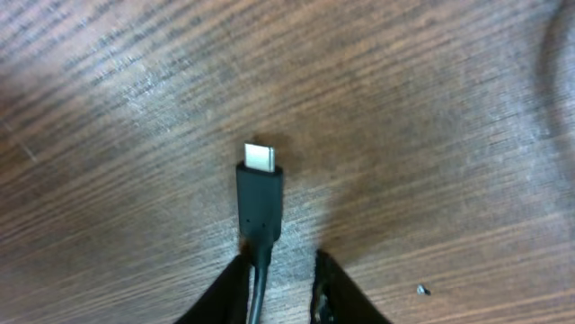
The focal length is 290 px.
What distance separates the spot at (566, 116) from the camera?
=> It's about 67 millimetres away.
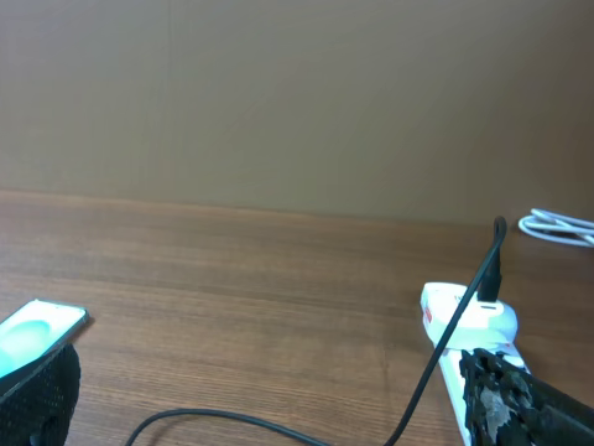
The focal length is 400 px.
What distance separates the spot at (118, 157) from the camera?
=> It's about 621 millimetres away.
